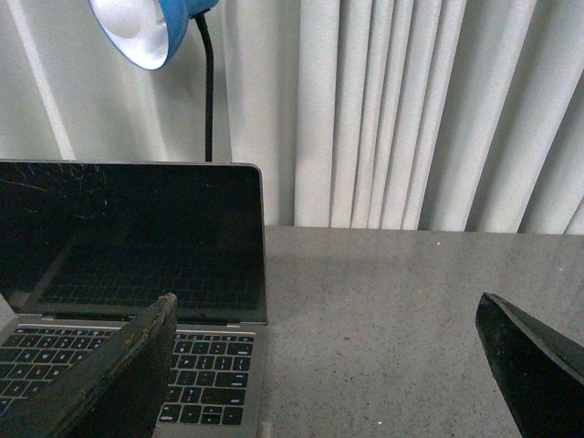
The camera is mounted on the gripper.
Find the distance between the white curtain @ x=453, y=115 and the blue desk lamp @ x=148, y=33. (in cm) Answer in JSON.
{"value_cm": 43.3}

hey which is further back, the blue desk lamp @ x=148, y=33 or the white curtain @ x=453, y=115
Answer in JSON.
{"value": "white curtain"}

